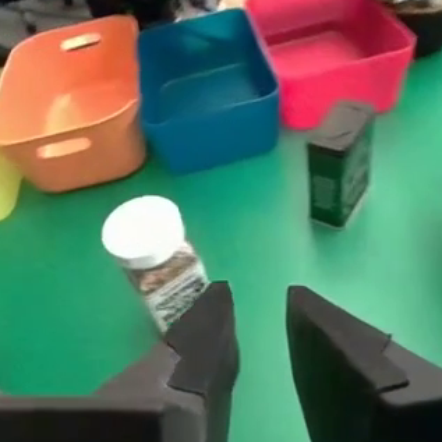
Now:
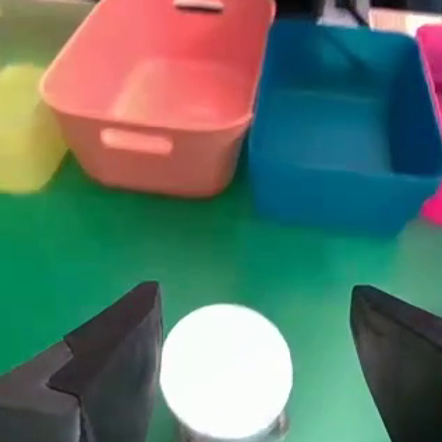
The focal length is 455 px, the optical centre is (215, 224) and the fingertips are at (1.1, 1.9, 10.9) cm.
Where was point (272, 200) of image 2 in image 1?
[177, 156]
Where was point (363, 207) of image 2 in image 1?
[238, 132]
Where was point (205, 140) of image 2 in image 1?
[110, 126]
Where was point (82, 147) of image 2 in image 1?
[29, 167]
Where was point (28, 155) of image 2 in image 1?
out of view
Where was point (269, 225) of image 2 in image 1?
[183, 175]
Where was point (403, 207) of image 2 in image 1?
[266, 120]
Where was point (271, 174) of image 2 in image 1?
[168, 137]
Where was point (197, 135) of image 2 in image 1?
[102, 125]
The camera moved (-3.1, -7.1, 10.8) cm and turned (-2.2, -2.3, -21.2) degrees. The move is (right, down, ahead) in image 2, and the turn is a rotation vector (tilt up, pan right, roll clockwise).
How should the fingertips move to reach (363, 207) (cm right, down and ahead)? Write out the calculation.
Same point in image 1: (238, 132)
Lens distortion: small
Corrected for the turn = (238, 132) rotated by (2.2, 2.3, 21.2) degrees = (292, 132)
Shift in y = 132 − 207 = -75 px
Pixels from centre = 132 − 224 = -92 px
Depth = (focal length × move down − pixels from centre × move ahead) ÷ shift = (455 × (-7.1) − (-92) × 10.8) ÷ (-75) = (-3230.5 − (-993.6)) ÷ (-75) = -2236.9 ÷ (-75) = 29.8 cm
Right of the camera = (x − centre x) × depth ÷ focal length = (363 − 215) × 29.8 ÷ 455 = 9.7 cm
Down from the camera = (y − centre y) × depth ÷ focal length = (207 − 224) × 29.8 ÷ 455 = -1.1 cm
From the fingertips = (right, down, depth) − fingertips = (9.7, -1.1, 29.8) − (1.1, 1.9, 10.9) = (8.6, -3.0, 18.9) cm
Between the fingers? no
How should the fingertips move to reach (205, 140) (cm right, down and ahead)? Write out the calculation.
Same point in image 1: (110, 126)
Lens distortion: small
Corrected for the turn = (110, 126) rotated by (2.2, 2.3, 21.2) degrees = (173, 80)
Shift in y = 80 − 140 = -60 px
Pixels from centre = 80 − 224 = -144 px
Depth = (focal length × move down − pixels from centre × move ahead) ÷ shift = (455 × (-7.1) − (-144) × 10.8) ÷ (-60) = (-3230.5 − (-1555.2)) ÷ (-60) = -1675.3 ÷ (-60) = 27.9 cm
Right of the camera = (x − centre x) × depth ÷ focal length = (205 − 215) × 27.9 ÷ 455 = -0.6 cm
Down from the camera = (y − centre y) × depth ÷ focal length = (140 − 224) × 27.9 ÷ 455 = -5.2 cm
From the fingertips = (right, down, depth) − fingertips = (-0.6, -5.2, 27.9) − (1.1, 1.9, 10.9) = (-1.7, -7.1, 17.0) cm
Between the fingers? no
